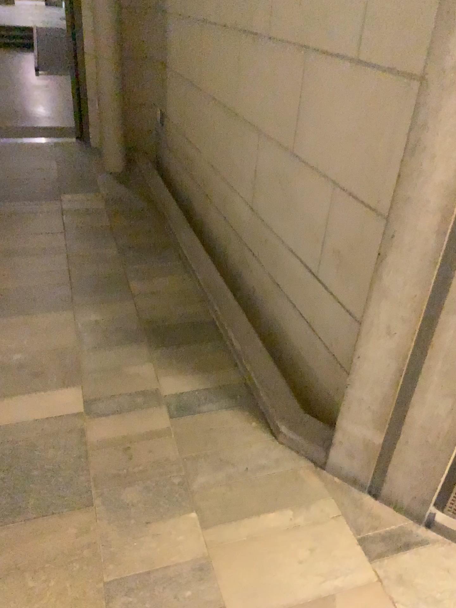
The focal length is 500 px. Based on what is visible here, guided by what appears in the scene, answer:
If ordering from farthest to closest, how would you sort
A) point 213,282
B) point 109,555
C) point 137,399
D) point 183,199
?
1. point 183,199
2. point 213,282
3. point 137,399
4. point 109,555

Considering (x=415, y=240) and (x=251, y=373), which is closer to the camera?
(x=415, y=240)

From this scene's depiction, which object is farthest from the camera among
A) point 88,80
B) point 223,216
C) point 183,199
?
point 88,80

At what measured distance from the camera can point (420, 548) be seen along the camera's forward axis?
1529 millimetres

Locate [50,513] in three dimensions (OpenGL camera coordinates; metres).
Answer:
(-0.54, -0.66, -1.53)

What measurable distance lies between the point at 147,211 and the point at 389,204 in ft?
8.53

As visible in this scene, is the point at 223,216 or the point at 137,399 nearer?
the point at 137,399

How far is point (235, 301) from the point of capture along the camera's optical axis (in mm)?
2900

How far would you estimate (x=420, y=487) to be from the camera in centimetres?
155

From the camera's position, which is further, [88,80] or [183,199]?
[88,80]

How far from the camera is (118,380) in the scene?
209 centimetres

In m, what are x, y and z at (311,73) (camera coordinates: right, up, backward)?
(0.32, 0.85, -1.91)

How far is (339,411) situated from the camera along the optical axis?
1.62 metres

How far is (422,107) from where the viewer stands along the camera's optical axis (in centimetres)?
114

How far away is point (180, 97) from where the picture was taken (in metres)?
3.83

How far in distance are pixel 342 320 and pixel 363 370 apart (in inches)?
15.9

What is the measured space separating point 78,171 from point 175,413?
3102 millimetres

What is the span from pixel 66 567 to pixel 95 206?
2.78 m

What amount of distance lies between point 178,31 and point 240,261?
2.01 m

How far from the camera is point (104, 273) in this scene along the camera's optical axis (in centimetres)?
285

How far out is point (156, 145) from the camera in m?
4.64

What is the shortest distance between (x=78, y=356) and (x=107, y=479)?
0.69 m

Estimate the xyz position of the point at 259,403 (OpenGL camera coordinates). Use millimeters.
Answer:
(125, -419, -1981)
